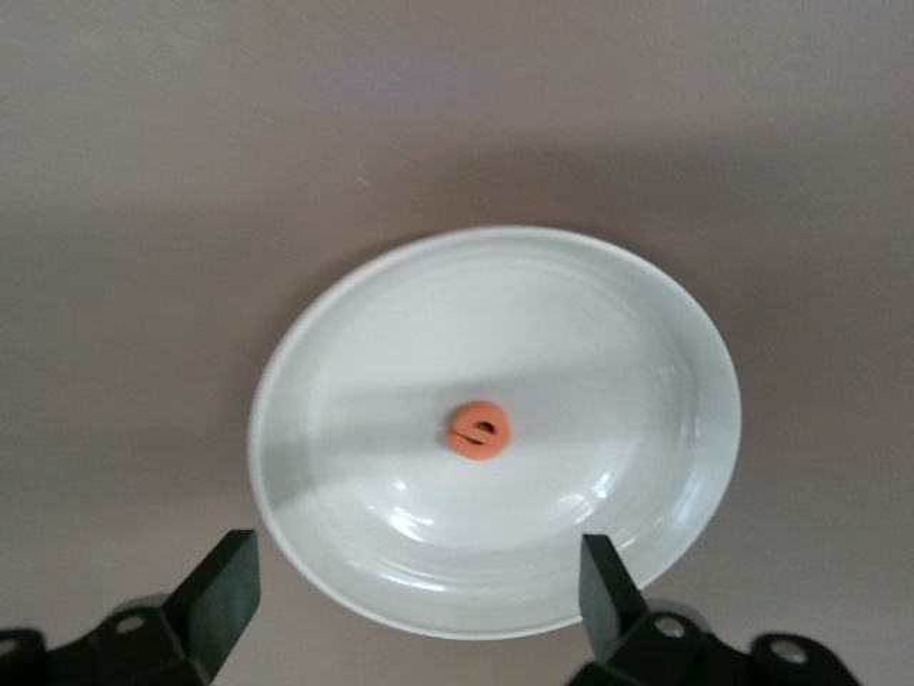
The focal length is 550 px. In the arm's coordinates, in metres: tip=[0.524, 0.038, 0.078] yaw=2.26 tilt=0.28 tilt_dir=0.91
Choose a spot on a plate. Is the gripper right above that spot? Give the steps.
Plate: at (550, 325)
Going straight down, the gripper lands at: (421, 417)
Error right in the picture ≈ 0.053 m
Error up in the picture ≈ 0.041 m
Picture right, in the arm's axes = (cos(yaw), sin(yaw)) = (cos(2.26), sin(2.26)) = (-0.636, 0.772)
Picture up, in the arm's axes = (-sin(yaw), cos(yaw)) = (-0.772, -0.636)
Move = error right × picture right + error up × picture up = 0.053 × (-0.636, 0.772) + 0.041 × (-0.772, -0.636) = (-0.065, 0.015) m
Goal = tip + move = (0.524, 0.038) + (-0.065, 0.015) = (0.459, 0.053) m
Length of the move = √((-0.065)² + 0.015²) = 0.067 m
Lined up (within 0.02 m)? 0.067 ≥ 0.02, so no
